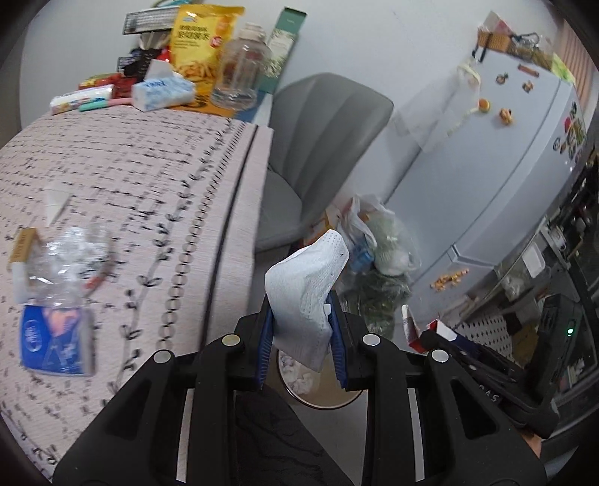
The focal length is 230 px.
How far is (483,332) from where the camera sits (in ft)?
4.275

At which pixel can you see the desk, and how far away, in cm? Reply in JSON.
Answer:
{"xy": [124, 157], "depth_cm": 24.0}

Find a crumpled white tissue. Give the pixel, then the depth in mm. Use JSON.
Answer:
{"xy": [310, 283], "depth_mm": 102}

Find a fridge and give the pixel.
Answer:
[505,157]

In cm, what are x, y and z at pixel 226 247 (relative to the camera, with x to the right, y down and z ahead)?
(-6.9, 0.7, 21.2)

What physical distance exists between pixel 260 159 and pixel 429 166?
854 millimetres

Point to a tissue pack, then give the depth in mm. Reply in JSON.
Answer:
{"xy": [162, 89], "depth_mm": 342}

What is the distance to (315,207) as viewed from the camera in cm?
68.7

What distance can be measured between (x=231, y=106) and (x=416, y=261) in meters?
0.853

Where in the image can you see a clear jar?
(239,71)

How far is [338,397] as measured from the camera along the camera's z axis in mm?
467

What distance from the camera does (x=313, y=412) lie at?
0.715 metres

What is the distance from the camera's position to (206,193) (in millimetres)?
251

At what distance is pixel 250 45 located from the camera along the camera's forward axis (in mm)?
367

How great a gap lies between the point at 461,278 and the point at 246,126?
3.307 ft

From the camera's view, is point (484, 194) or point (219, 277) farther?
point (484, 194)

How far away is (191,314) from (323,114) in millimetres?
767

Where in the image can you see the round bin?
[321,389]

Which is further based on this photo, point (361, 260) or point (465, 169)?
point (361, 260)

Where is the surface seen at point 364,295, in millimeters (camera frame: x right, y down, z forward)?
(274, 235, 924)

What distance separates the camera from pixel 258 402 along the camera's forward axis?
0.889ft

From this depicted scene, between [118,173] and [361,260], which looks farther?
[361,260]

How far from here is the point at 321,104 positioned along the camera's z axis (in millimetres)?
713
